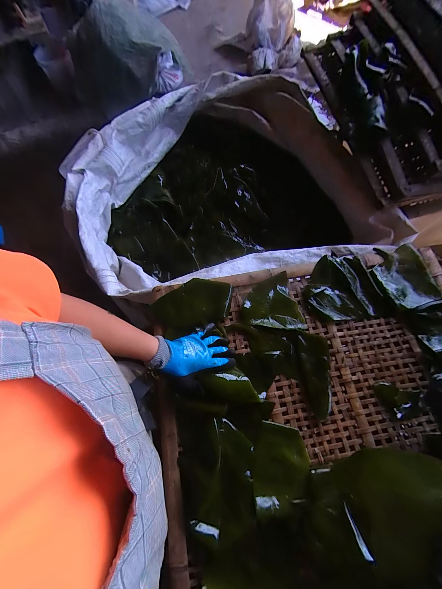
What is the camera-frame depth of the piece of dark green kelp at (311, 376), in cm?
52.0
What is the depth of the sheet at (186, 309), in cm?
56.4
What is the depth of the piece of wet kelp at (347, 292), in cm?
60.0
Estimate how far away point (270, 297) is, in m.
0.57
